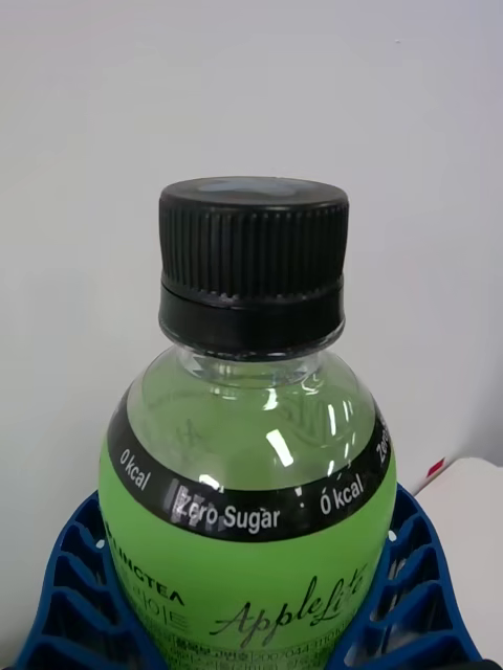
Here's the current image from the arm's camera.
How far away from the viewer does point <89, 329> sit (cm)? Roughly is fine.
24 cm
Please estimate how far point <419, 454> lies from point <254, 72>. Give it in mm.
507 mm
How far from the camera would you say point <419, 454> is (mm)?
565 mm
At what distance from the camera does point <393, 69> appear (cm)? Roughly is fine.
31 cm
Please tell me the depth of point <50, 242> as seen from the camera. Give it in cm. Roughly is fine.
21 cm
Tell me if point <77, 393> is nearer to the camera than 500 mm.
yes
